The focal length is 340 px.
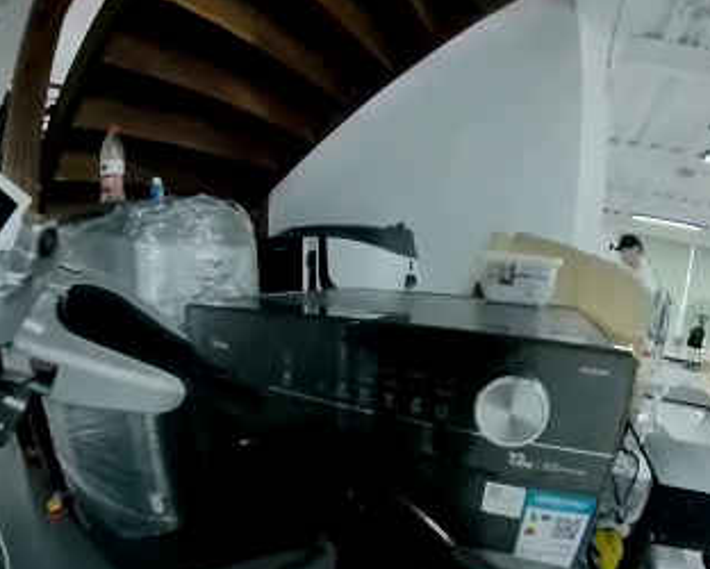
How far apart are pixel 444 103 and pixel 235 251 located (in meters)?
1.323

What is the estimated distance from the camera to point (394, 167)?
5.922 ft

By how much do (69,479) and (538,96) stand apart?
2.431 m

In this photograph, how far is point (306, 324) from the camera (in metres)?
0.381

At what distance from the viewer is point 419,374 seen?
0.312 m

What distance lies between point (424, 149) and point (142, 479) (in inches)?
70.07

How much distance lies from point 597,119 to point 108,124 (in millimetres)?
2418

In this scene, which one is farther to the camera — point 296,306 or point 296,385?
point 296,306

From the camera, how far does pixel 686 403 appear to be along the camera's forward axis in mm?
920

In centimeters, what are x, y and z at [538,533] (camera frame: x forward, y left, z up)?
(24.6, -18.0, -23.3)

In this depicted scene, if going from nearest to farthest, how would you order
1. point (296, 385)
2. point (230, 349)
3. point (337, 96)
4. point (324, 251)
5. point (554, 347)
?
point (554, 347) < point (296, 385) < point (230, 349) < point (324, 251) < point (337, 96)

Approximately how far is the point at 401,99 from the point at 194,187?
45.97 inches

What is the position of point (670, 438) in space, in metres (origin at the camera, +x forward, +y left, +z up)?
(0.648, -0.857, -0.360)

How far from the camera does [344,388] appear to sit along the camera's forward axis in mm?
351

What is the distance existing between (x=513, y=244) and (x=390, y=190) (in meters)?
0.844

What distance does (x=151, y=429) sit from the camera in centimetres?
72.0

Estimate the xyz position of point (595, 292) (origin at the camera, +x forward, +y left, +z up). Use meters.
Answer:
(0.933, -0.733, 0.010)

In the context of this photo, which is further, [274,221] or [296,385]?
[274,221]

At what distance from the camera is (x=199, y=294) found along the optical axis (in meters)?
0.861

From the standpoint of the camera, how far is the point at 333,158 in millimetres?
1959

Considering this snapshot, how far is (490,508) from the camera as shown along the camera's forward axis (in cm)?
27.0

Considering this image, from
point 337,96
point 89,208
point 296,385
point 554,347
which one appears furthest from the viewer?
point 337,96

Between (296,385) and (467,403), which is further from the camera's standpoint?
(296,385)
